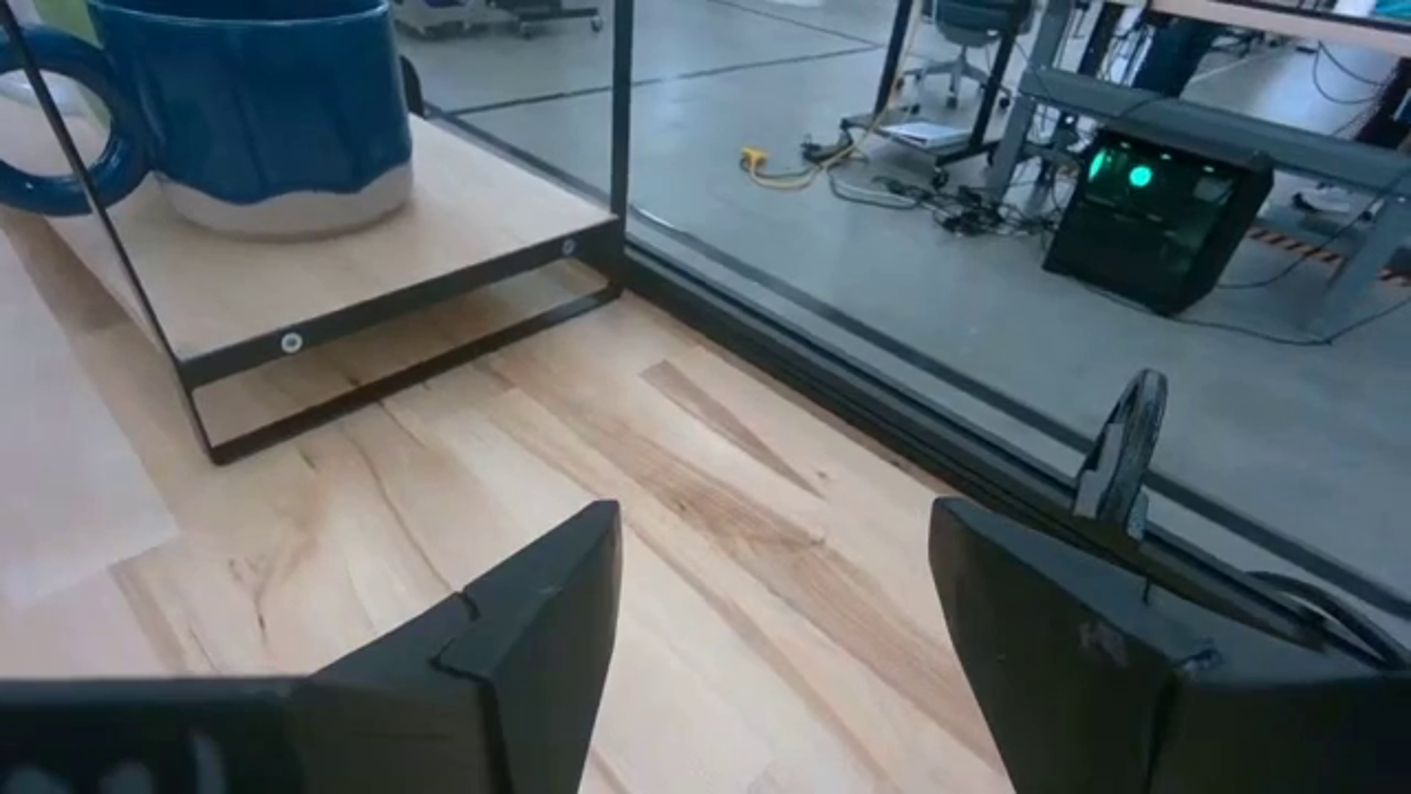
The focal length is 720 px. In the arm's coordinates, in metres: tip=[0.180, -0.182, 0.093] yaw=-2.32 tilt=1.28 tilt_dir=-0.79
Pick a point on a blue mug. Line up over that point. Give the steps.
Blue mug: pixel (248, 87)
Spot straight below the gripper: below the picture
Offset right in the picture ~ -0.184 m
Offset up in the picture ~ 0.210 m
Picture right, in the arm's axes = (cos(yaw), sin(yaw)) = (cos(-2.32), sin(-2.32)) = (-0.681, -0.732)
Picture up, in the arm's axes = (-sin(yaw), cos(yaw)) = (0.732, -0.681)
Move = offset right * picture right + offset up * picture up = -0.184 * (-0.681, -0.732) + 0.210 * (0.732, -0.681) = (0.279, -0.008) m
Goal = tip + move = (0.180, -0.182) + (0.279, -0.008) = (0.459, -0.190) m
Distance to move = sqrt(0.279**2 + (-0.008)**2) = 0.279 m
Lined up already (within 0.02 m)? 0.279 >= 0.02, so no
